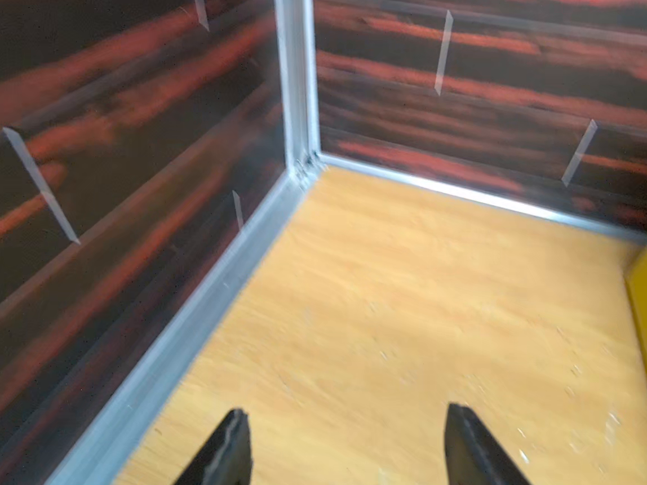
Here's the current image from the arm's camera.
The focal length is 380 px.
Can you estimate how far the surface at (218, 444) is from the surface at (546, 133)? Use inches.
23.7
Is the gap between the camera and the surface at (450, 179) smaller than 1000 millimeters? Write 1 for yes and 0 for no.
1
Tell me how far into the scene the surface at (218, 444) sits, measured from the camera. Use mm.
82
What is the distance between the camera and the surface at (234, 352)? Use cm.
45.0
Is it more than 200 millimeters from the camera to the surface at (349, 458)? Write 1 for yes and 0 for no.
1
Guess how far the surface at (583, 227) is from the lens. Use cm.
57.2
